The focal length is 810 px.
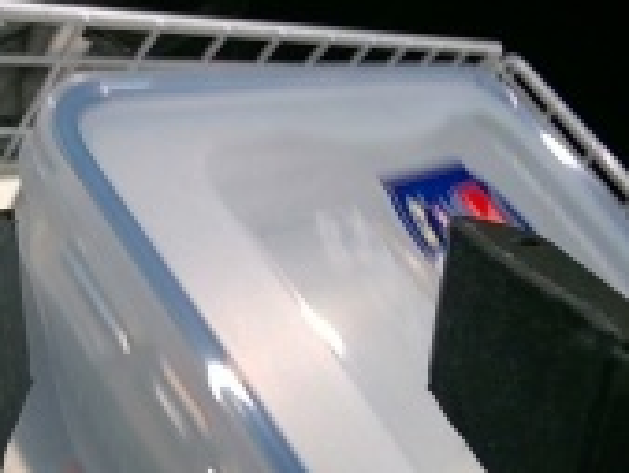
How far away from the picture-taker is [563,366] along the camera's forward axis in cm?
9.2

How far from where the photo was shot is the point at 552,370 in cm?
9.4

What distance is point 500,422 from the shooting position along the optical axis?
105 millimetres

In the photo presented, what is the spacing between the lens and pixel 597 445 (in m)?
0.088

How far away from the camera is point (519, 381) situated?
0.331 feet
